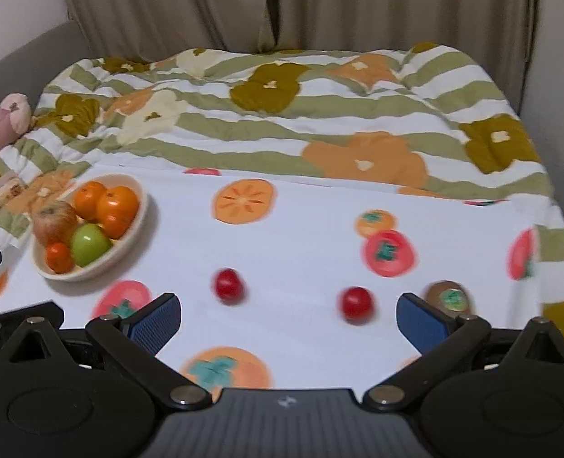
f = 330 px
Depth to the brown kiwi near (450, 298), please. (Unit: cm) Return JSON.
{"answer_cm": 26.6}
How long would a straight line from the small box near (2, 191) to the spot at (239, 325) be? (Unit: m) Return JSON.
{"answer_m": 0.989}
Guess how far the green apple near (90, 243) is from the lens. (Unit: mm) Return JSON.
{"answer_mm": 355}
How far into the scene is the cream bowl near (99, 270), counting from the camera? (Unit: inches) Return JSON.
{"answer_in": 14.4}
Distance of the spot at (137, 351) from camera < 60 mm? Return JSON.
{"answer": false}
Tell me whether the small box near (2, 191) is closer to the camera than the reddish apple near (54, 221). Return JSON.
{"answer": false}
